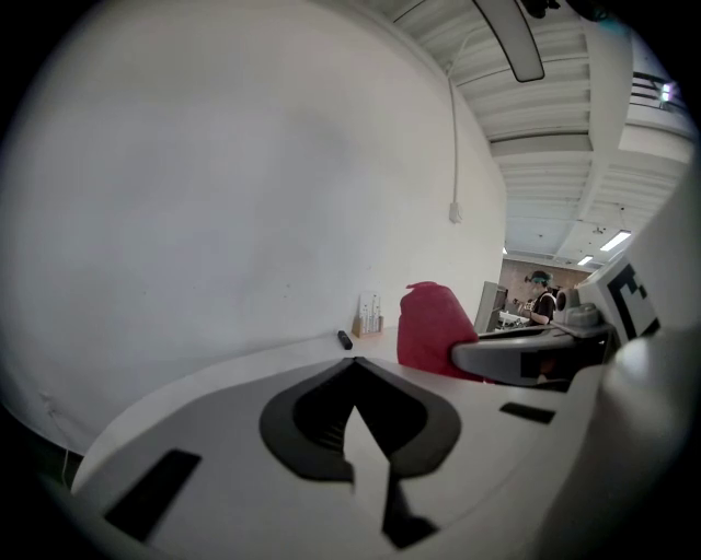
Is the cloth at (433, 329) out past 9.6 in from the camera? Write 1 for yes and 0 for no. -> 0
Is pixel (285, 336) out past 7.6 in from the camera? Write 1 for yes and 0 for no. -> 1
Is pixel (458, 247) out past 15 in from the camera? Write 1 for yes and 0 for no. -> 1
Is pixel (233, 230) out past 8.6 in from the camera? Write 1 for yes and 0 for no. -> 1
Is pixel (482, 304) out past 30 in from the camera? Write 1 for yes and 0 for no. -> 1
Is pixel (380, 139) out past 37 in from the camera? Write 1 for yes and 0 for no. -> 0
